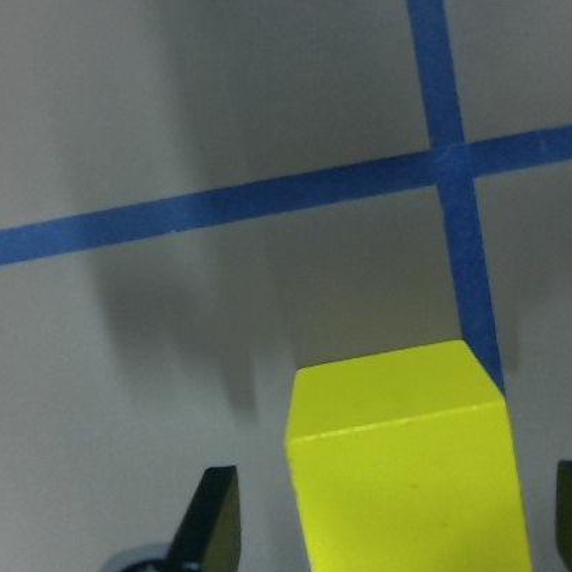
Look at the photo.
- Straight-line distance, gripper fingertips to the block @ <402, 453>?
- 2.3 cm.
